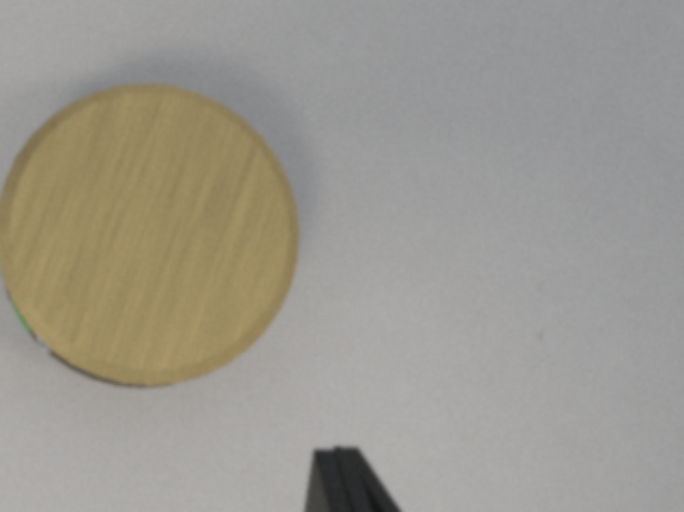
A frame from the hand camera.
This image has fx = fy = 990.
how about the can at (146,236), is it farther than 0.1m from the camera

Yes

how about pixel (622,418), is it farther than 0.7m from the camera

No

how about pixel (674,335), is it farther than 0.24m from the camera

Yes

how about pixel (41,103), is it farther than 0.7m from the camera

No

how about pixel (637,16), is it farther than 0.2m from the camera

Yes

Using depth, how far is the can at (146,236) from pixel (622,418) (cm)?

16.7cm

